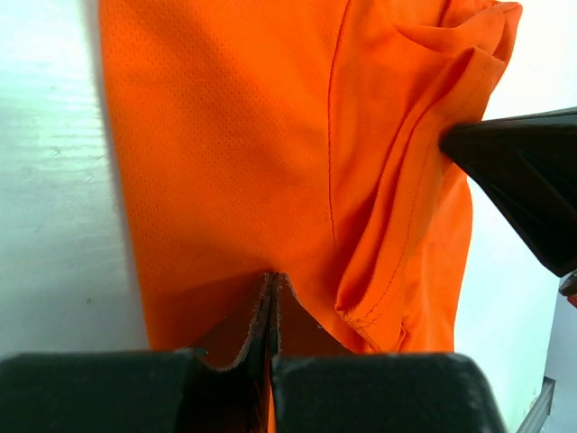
camera range gap the surface at 504,286 over the surface at 125,373 ... 35 cm
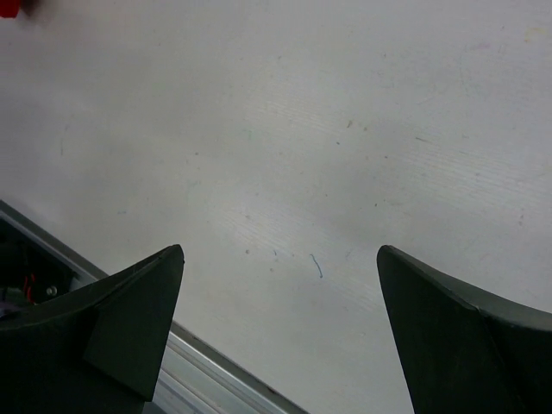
camera range gap the surface at 136,162 over the surface at 128,346 ... 32 cm
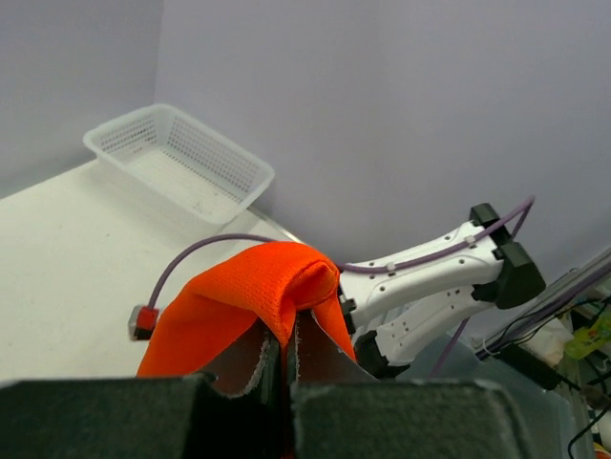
camera range gap the surface at 194,76 over the surface at 520,40 ... 30 cm
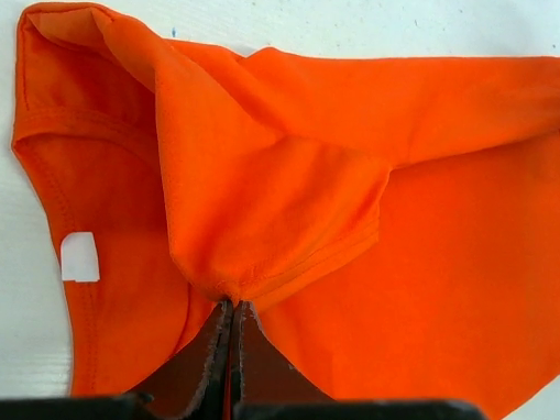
camera range gap the surface at 305,230 over the surface at 216,382 ... 12 cm
